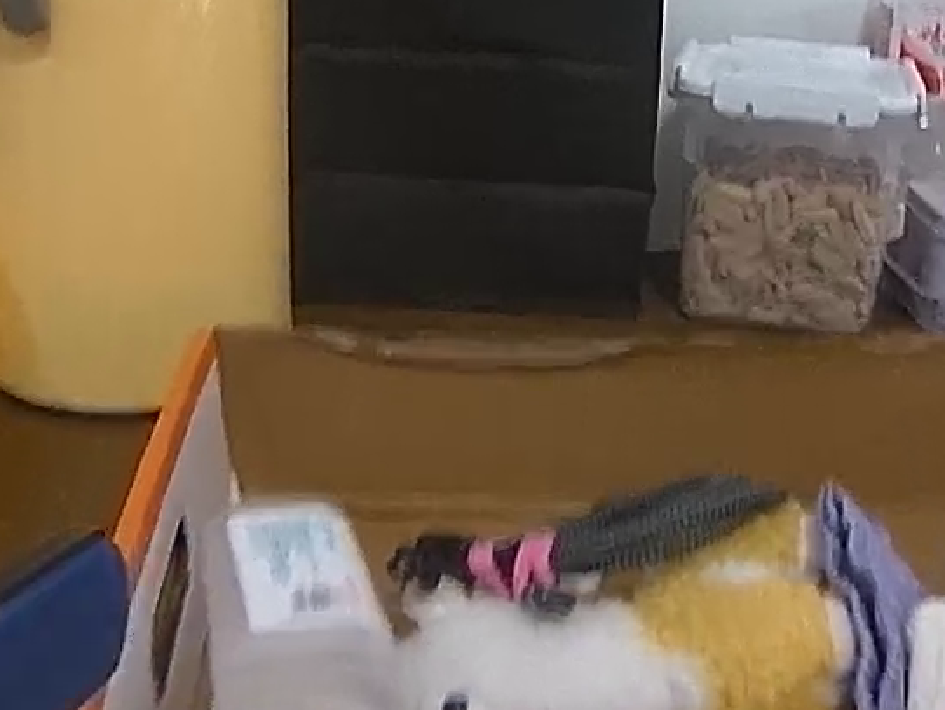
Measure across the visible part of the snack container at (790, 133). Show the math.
True span ≈ 10.4 cm
Edge pixels: (689, 174), (901, 194)
Span in the image = √((901 - 689)² + (194 - 174)²) = 213 px
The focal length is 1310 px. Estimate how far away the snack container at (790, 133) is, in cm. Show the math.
Depth = focal length · true span / span in the image = 1310 · 10.4 / 213 = 64.0 cm
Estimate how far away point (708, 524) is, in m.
0.341
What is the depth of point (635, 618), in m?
0.310
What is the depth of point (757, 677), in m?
0.289
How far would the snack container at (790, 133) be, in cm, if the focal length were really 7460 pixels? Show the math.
Depth = focal length · true span / span in the image = 7460 · 10.4 / 213 = 364.2 cm
